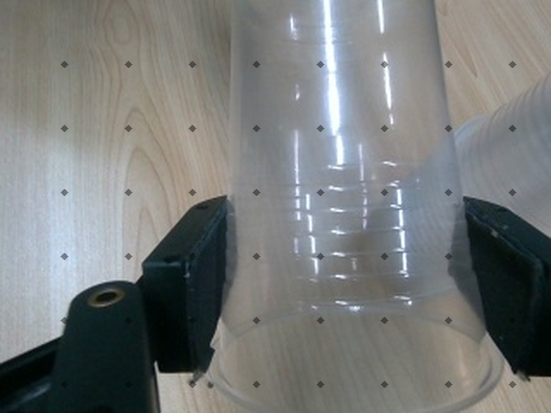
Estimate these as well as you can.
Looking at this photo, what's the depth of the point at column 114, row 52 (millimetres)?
Roughly 252mm from the viewpoint.
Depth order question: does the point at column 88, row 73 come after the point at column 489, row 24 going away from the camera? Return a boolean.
False
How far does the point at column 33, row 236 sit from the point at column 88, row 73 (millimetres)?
I'd say 108mm.
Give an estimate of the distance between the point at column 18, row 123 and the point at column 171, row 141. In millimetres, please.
~82mm
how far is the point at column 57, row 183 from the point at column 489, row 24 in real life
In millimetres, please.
That's roughly 387mm.
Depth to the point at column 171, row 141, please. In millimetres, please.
I'd estimate 234mm.
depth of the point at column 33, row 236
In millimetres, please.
Estimated at 199mm.
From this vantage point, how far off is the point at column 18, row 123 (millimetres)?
I'd say 221mm.
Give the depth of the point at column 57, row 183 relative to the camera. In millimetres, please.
Maybe 212mm.
